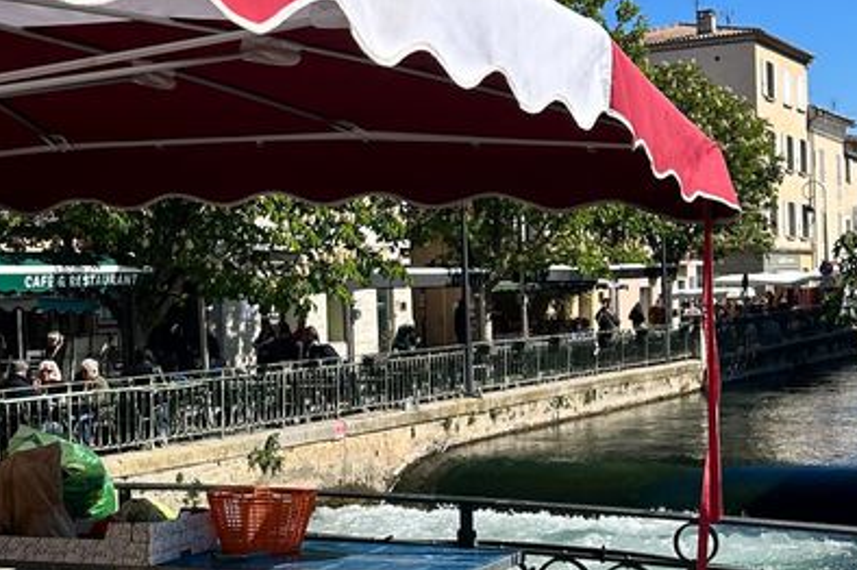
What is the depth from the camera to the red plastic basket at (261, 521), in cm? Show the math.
Edges: (206, 506), (316, 506)
True size parallel to the image plane ≈ 36.4 cm
Size in the image = 316 - 206 = 110 px
Focal length ≈ 1480 px
Distance from the camera = focal length · true size / size in the image = 1480 · 36.4 / 110 = 489.7 cm
